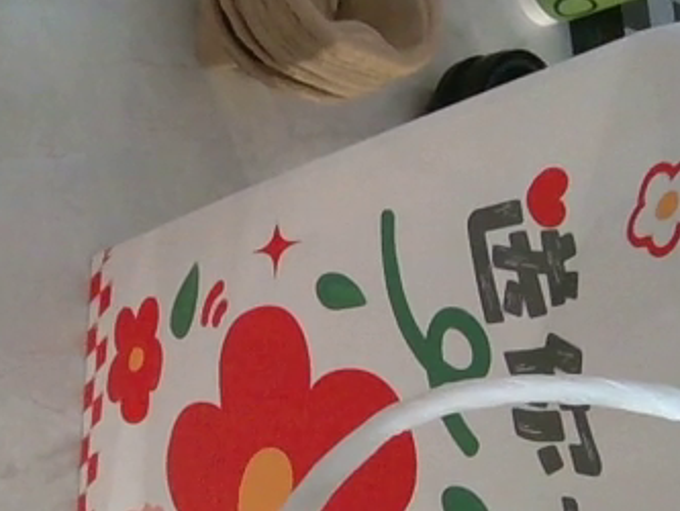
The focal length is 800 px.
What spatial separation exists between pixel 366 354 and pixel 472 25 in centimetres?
41.4

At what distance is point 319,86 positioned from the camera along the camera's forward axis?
370mm

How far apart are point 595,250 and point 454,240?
34 millimetres

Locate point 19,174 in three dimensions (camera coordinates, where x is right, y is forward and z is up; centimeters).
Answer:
(-13.2, 32.0, 3.3)

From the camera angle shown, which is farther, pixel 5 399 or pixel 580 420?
pixel 5 399

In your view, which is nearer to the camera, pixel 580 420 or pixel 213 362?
pixel 580 420

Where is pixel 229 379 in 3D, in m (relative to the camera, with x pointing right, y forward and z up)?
(-0.032, 0.229, -0.036)

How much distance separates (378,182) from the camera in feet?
0.640

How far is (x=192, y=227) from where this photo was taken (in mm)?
258

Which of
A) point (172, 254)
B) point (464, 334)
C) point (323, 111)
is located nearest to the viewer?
point (464, 334)

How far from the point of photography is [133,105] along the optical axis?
1.196 ft

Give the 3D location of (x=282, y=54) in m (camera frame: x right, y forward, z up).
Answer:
(-0.025, 0.343, 0.084)

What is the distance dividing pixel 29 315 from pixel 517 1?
430 millimetres

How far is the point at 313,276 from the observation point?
20.9cm

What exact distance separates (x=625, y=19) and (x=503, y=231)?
0.505m

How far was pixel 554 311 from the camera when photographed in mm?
155

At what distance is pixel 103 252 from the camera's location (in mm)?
319

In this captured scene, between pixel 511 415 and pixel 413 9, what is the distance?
0.893 feet

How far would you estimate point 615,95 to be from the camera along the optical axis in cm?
15.3

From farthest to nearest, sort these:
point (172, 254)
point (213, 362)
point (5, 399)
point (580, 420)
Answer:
point (5, 399) → point (172, 254) → point (213, 362) → point (580, 420)

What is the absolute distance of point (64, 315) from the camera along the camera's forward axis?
1.058 feet

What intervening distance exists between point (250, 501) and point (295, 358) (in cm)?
4.2
